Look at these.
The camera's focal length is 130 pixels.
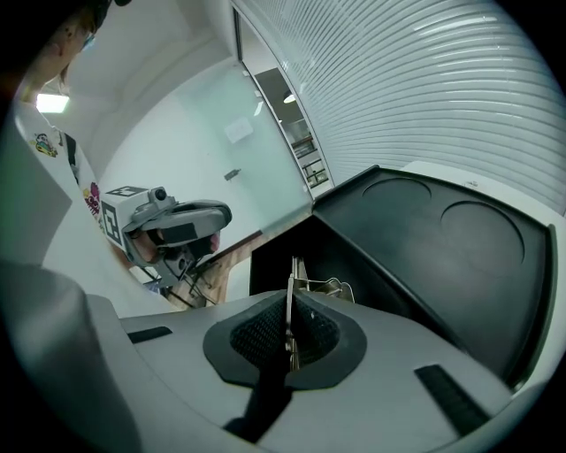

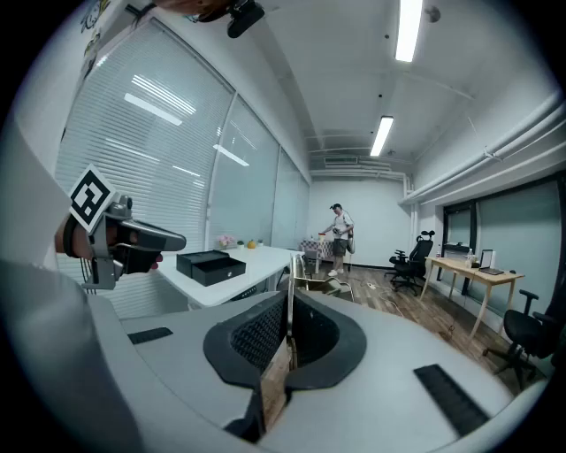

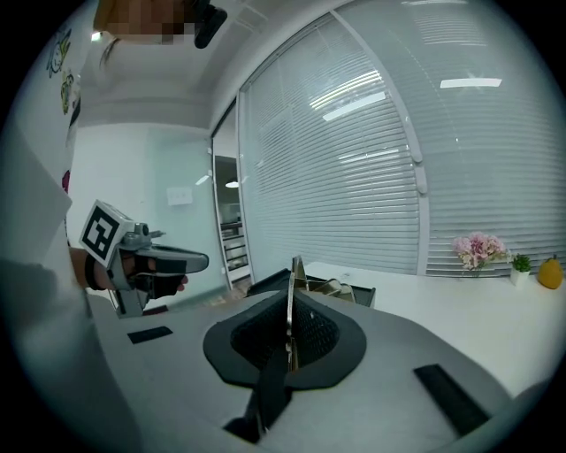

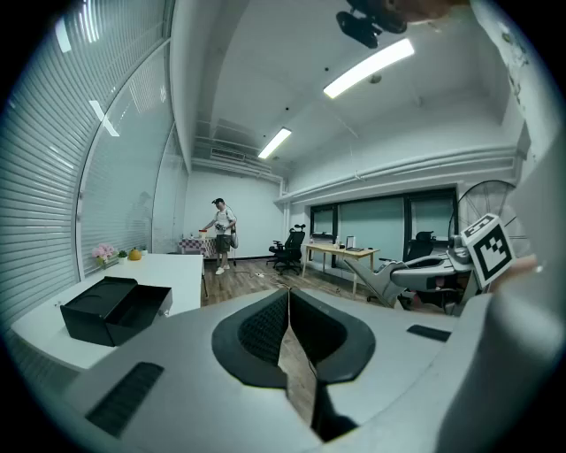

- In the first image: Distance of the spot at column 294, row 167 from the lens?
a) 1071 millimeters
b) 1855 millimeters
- b) 1855 millimeters
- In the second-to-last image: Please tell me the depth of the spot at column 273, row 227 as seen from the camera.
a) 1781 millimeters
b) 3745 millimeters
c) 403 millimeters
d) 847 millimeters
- d) 847 millimeters
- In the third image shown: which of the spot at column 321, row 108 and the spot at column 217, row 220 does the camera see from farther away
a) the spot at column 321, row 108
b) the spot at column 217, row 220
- b) the spot at column 217, row 220
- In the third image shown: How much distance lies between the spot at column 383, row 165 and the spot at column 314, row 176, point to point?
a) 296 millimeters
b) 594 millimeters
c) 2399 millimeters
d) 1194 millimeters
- a) 296 millimeters
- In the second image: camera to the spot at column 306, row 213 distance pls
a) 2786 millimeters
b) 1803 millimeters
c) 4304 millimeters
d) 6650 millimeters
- c) 4304 millimeters
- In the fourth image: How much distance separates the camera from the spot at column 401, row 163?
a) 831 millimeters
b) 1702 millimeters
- b) 1702 millimeters
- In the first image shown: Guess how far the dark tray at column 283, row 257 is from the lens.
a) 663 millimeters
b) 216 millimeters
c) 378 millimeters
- b) 216 millimeters
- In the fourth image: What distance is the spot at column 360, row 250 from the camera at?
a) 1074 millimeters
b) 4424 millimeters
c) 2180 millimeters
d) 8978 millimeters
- c) 2180 millimeters
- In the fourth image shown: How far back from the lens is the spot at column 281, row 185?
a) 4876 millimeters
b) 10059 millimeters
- a) 4876 millimeters
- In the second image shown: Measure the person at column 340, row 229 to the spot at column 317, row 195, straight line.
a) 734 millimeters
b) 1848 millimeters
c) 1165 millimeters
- b) 1848 millimeters
